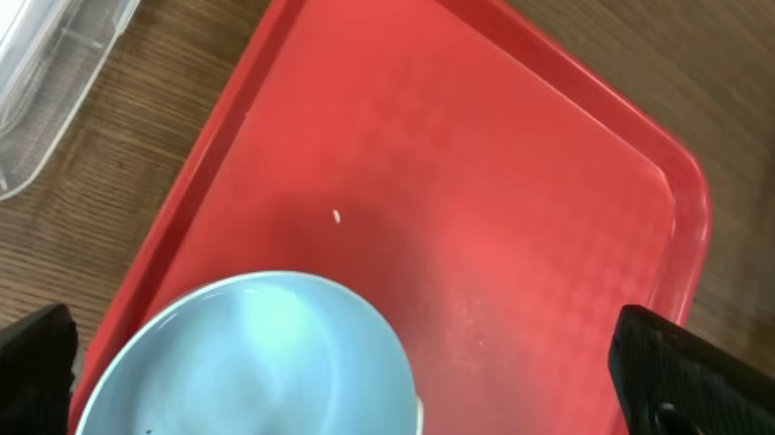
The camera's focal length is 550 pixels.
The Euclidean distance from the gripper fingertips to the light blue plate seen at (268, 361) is fifteen centimetres.
